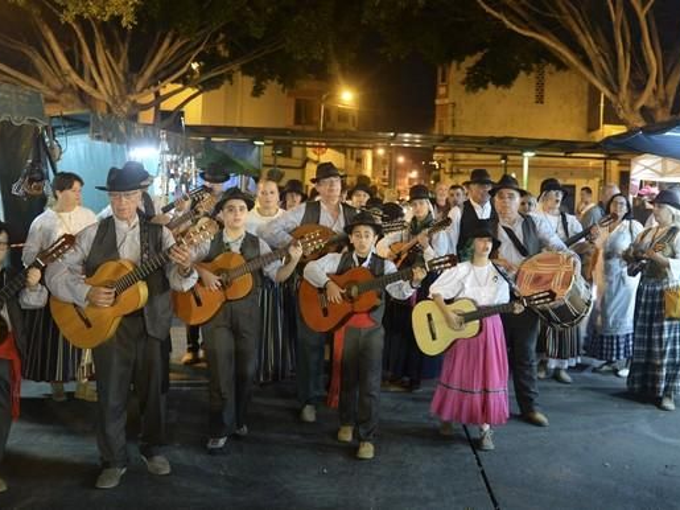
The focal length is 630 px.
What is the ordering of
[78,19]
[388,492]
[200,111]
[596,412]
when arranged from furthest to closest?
[200,111] → [78,19] → [596,412] → [388,492]

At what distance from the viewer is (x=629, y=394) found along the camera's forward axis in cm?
677

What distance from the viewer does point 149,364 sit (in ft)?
14.5

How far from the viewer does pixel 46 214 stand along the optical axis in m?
5.48

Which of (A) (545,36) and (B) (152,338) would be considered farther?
(A) (545,36)

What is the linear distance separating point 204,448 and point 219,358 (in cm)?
76

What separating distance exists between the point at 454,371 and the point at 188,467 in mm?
2224

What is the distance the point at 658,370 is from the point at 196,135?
11009mm

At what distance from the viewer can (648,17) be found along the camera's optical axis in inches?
505

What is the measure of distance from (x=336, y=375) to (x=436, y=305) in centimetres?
128

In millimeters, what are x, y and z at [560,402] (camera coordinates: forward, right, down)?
(6488, 2233, 1492)

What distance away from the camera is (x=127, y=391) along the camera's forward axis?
14.2 feet

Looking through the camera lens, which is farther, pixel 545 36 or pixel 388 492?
pixel 545 36

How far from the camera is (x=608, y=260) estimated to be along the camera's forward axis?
303 inches

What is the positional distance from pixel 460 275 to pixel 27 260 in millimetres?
3564

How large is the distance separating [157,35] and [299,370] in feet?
35.0

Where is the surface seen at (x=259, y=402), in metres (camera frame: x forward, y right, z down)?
(6.26, -0.80, 1.46)

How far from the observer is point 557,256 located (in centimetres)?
534

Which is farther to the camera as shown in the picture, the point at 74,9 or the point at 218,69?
the point at 218,69

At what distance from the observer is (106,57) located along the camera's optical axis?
43.2 feet

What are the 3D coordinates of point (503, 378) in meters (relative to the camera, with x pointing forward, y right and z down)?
(5.23, 1.34, 1.01)

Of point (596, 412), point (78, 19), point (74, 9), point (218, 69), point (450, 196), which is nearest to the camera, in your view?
point (596, 412)

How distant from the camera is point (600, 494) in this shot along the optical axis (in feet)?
14.6
